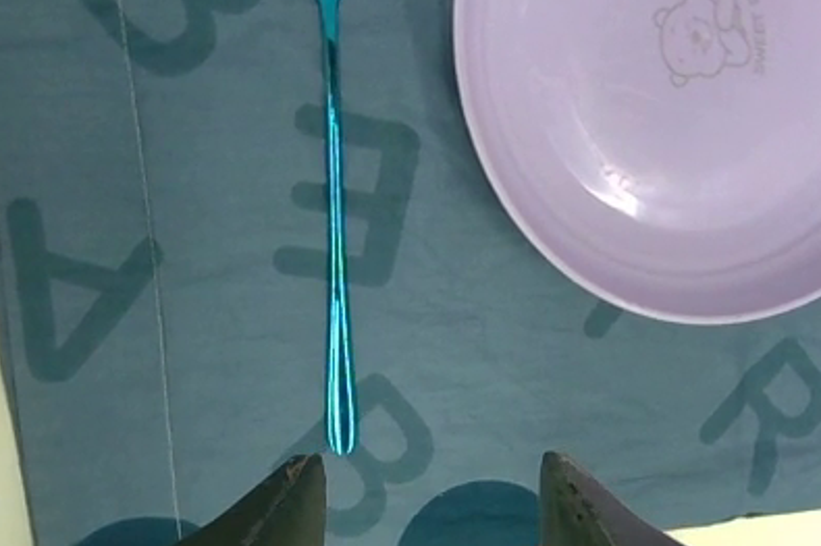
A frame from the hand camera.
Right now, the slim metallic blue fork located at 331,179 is 15.3 cm from the gripper tips.
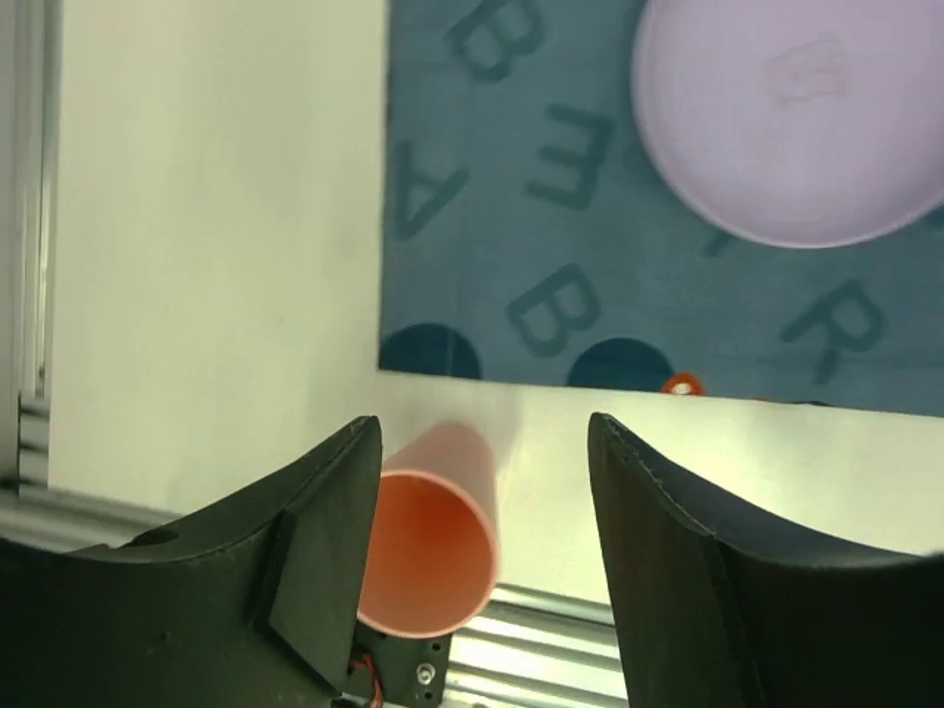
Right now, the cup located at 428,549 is 21.0 cm from the gripper tips.
